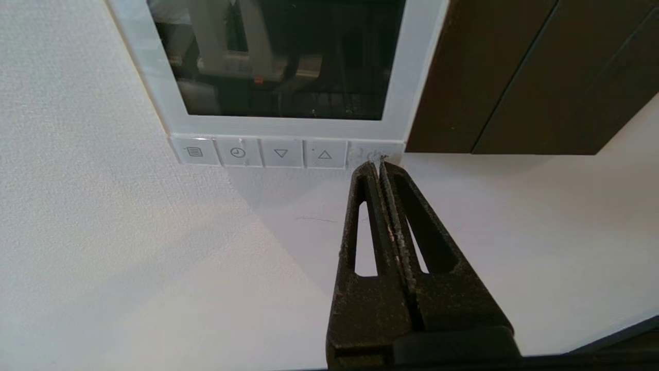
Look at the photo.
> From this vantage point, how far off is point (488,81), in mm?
105 mm
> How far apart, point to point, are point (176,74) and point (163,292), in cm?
23.3 cm
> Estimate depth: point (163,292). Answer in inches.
10.7 in
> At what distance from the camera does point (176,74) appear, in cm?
9.4 cm
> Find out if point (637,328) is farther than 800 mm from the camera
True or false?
false
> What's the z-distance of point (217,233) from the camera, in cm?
20.5 cm
